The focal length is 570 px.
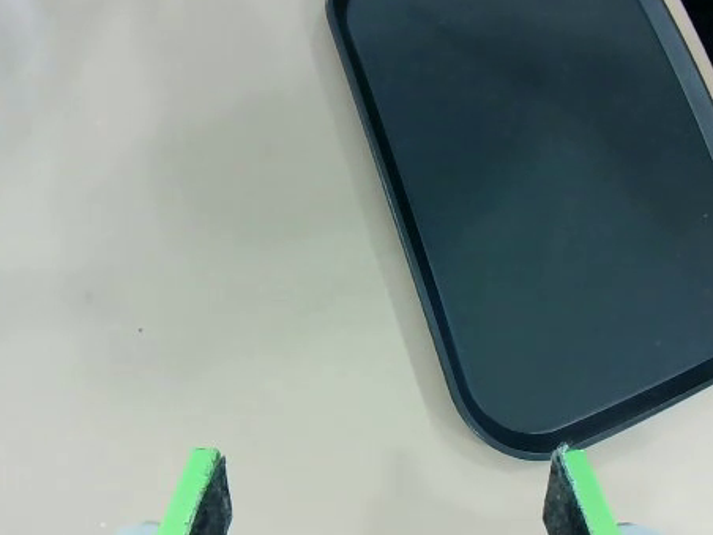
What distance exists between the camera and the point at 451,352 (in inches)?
12.25

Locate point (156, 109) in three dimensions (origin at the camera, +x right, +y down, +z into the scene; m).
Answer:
(-0.121, -0.096, 0.324)

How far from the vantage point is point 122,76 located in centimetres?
32.6

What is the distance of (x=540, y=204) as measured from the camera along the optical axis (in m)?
0.338

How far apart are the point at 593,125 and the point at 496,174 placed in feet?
0.279

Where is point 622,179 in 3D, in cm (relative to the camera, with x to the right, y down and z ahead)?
(17.5, -6.1, 34.9)

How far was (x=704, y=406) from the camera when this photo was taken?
13.06 inches

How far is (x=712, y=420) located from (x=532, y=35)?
295 mm

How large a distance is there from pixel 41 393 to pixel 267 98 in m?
0.218

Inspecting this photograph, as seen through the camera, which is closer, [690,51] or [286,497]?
[286,497]

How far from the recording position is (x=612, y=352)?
32.7 centimetres

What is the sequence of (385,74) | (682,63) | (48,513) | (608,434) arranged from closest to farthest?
1. (48,513)
2. (608,434)
3. (385,74)
4. (682,63)

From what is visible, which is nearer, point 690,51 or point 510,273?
point 510,273

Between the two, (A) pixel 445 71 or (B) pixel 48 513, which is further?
(A) pixel 445 71

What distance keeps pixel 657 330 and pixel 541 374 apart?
0.294 feet

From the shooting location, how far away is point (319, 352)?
310 millimetres

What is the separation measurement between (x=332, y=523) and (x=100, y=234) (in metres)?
0.210

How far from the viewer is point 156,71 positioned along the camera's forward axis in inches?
12.95

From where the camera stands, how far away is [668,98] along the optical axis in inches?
14.40

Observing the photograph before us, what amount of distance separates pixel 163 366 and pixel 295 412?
77 mm

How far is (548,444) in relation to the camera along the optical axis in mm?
308

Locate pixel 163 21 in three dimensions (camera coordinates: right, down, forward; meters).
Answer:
(-0.127, -0.161, 0.336)

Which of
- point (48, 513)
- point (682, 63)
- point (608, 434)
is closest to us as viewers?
point (48, 513)
